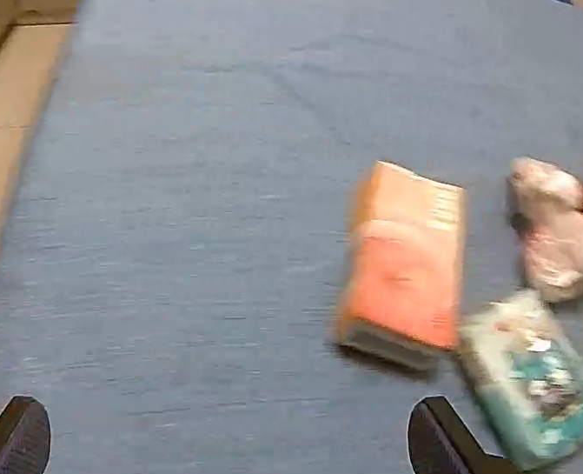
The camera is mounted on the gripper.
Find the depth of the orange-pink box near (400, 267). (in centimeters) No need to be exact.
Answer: It's roughly 24 cm from the lens.
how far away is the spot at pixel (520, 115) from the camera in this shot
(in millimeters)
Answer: Close to 393 mm.
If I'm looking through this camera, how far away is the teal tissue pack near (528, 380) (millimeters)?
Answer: Roughly 217 mm from the viewpoint.
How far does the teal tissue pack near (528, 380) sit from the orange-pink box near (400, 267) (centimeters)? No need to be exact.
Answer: About 8 cm apart.
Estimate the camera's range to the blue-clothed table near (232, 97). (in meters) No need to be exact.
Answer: The depth is 0.34 m.
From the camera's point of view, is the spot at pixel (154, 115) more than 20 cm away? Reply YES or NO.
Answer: YES
